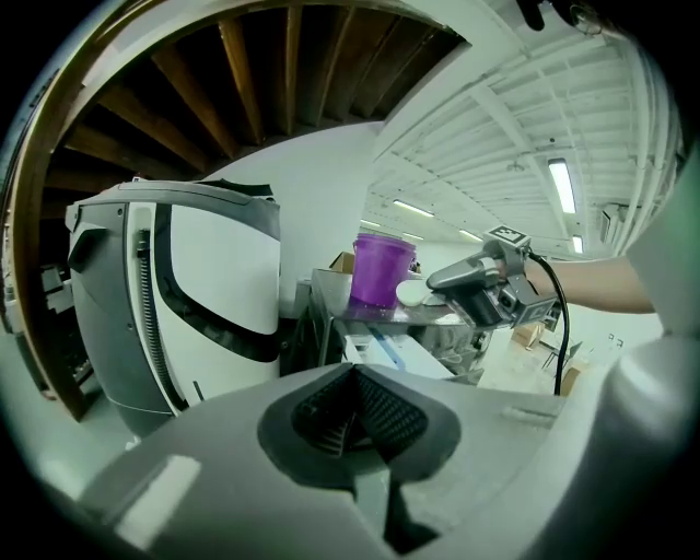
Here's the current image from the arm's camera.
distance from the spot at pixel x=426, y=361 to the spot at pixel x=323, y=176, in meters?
1.722 meters.
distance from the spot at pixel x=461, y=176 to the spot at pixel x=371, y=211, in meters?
2.803 meters.
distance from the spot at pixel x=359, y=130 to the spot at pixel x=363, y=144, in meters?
0.167 meters.
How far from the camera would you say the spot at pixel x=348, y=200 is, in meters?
1.645 meters.
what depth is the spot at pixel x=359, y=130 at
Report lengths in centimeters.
140.7 centimeters.
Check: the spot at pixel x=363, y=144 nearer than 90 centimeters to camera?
No.
